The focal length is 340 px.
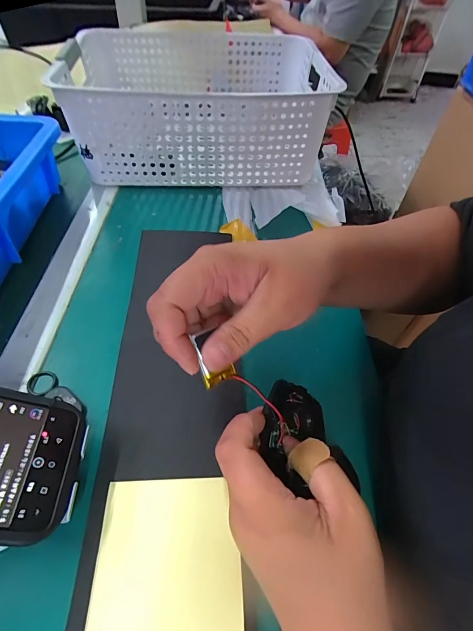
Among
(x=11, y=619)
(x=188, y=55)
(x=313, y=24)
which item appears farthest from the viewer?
(x=313, y=24)

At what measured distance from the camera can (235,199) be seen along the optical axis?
46.7 centimetres

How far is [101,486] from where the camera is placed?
0.237m

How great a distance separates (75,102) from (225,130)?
0.566 feet

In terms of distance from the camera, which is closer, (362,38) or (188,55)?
(188,55)

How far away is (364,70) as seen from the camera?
1.251 metres

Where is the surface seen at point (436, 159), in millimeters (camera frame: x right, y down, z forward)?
(714, -556, 1200)

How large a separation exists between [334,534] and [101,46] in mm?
679

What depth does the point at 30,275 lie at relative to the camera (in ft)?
1.205

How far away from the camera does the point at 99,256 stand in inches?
15.43

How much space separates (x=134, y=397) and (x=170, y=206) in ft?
0.897

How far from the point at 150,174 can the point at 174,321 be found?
35.9cm

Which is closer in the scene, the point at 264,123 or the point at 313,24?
the point at 264,123

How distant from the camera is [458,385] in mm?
192

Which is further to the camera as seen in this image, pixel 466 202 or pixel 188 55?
pixel 188 55

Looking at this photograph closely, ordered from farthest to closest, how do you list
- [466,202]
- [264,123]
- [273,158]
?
[273,158] → [264,123] → [466,202]

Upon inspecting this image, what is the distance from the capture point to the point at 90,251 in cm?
39.4

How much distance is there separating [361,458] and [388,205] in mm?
1142

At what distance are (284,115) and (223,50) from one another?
0.262 metres

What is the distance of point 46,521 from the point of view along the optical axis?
197 mm

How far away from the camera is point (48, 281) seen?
0.358 meters

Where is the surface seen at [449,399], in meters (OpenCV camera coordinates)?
(0.121, 0.048, 0.192)

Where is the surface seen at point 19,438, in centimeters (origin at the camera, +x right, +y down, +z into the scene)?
(-13.6, 7.7, 21.2)
